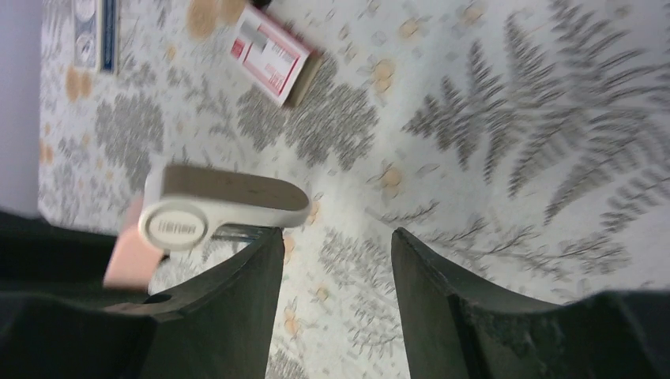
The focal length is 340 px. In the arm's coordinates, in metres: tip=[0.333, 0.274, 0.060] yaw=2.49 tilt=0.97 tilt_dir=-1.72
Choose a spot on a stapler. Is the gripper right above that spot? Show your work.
Stapler: pixel (203, 203)
Spot straight below the gripper: (393, 219)
Error right in the picture ≈ -0.024 m
Error up in the picture ≈ 0.017 m
Picture right, in the arm's axes = (cos(yaw), sin(yaw)) = (cos(2.49), sin(2.49)) = (-0.795, 0.606)
Picture up, in the arm's axes = (-sin(yaw), cos(yaw)) = (-0.606, -0.795)
Move = error right × picture right + error up × picture up = -0.024 × (-0.795, 0.606) + 0.017 × (-0.606, -0.795) = (0.009, -0.028) m
Target = tip + move = (0.333, 0.274) + (0.009, -0.028) = (0.342, 0.246) m
Length of the move = √(0.009² + (-0.028)²) = 0.029 m
Lined up (within 0.02 m)? 0.029 ≥ 0.02, so no
